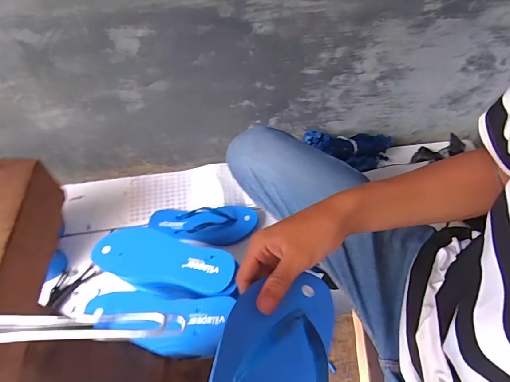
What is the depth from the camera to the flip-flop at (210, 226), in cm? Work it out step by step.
Edge pixels: (148, 224), (258, 224)
Actual size parallel to the image plane ≈ 25.0 cm
Size in the image = 258 − 148 = 110 px
Focal length ≈ 350 px
Depth = focal length × actual size ÷ size in the image = 350 × 25.0 ÷ 110 = 79.5 cm
